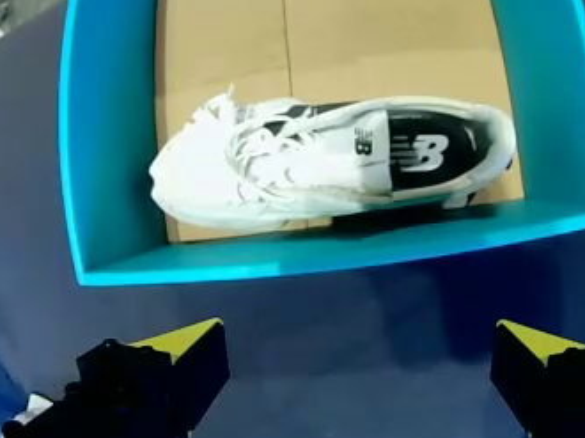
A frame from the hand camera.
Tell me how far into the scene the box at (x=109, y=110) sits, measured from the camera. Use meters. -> Its depth is about 0.281 meters.
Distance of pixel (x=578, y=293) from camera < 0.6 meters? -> yes
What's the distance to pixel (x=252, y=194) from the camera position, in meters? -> Maybe 0.259 meters.
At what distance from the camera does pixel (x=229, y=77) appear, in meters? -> Pixel (x=229, y=77) sits about 0.342 meters away.
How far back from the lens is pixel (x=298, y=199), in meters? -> 0.245 meters, roughly.
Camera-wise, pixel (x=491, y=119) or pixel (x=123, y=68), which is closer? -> It looks like pixel (x=491, y=119) is nearer.
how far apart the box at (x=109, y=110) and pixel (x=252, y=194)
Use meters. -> Roughly 0.150 meters.
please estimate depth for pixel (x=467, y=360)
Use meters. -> Depth: 0.334 meters.
